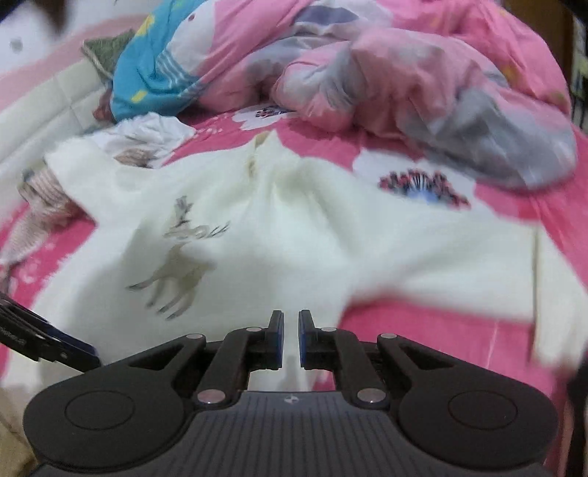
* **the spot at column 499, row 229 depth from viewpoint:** 26 cm
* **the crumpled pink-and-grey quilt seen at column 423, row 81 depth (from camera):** 28 cm
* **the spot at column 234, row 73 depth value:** 55 cm
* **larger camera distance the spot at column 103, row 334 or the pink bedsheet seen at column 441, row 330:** The spot at column 103, row 334
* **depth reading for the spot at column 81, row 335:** 27 cm
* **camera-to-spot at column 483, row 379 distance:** 5 cm
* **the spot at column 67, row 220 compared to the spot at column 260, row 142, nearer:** The spot at column 260, row 142
